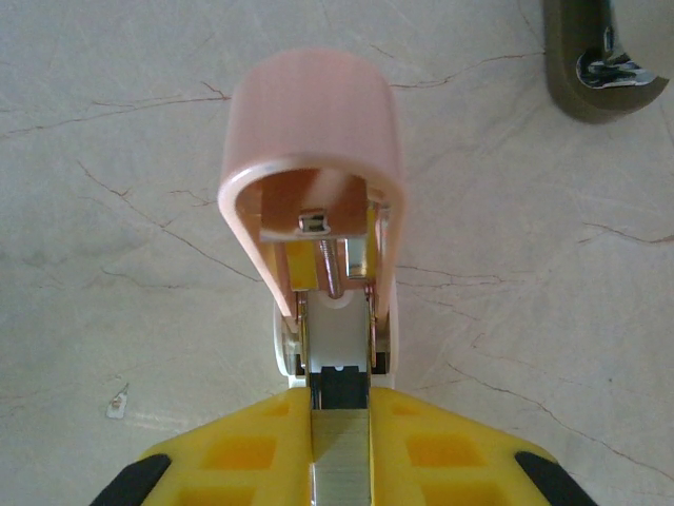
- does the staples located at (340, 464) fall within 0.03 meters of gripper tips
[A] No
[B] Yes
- B
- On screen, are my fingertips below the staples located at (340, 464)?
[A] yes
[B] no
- B
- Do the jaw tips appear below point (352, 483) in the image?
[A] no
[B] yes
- A
